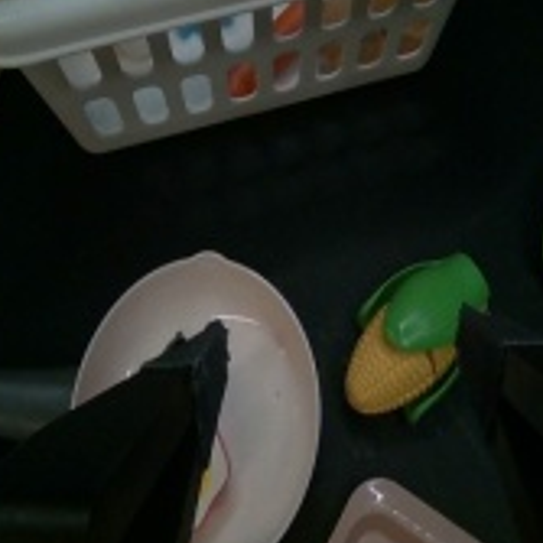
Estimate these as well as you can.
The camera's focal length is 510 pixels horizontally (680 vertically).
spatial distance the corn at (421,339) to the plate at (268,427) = 8.7 cm
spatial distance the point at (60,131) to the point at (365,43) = 19.6 cm
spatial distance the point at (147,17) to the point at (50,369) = 13.9 cm
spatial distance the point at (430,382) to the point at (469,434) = 4.0 cm
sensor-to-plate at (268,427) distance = 26.9 cm
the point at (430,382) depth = 25.0 cm
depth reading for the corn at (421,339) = 24.1 cm
